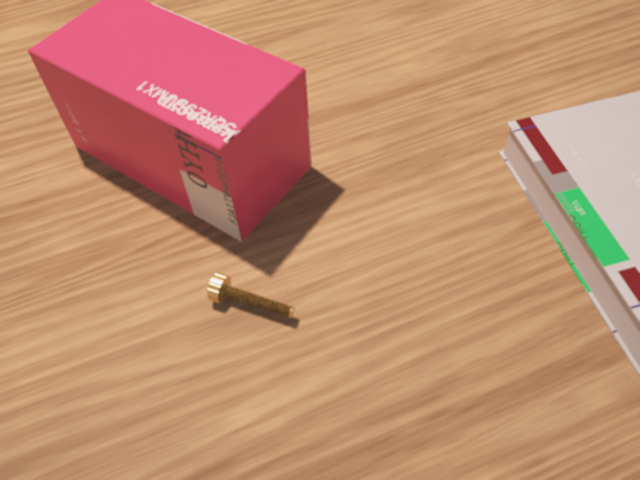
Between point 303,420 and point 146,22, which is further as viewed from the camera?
point 146,22

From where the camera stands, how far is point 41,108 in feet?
1.323

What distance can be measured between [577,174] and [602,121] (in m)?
0.045

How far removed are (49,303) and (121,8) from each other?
0.164 meters

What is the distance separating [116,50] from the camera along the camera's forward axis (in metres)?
0.320

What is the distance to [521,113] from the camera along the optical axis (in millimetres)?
385

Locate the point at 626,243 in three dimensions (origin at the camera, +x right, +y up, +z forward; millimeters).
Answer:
(146, -2, 296)

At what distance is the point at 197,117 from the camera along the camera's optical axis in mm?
289

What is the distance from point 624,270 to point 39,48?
31.0 centimetres

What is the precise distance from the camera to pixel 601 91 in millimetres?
394

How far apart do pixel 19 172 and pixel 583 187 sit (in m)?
0.317

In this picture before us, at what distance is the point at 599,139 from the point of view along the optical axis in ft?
1.104

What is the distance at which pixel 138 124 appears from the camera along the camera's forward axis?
1.010 ft

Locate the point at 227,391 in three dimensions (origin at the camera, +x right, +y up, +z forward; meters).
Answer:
(-0.042, -0.069, 0.286)

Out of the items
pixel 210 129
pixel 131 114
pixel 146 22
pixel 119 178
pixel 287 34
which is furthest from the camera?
pixel 287 34

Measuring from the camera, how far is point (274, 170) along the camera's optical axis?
0.329 m

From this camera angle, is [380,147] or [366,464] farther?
[380,147]
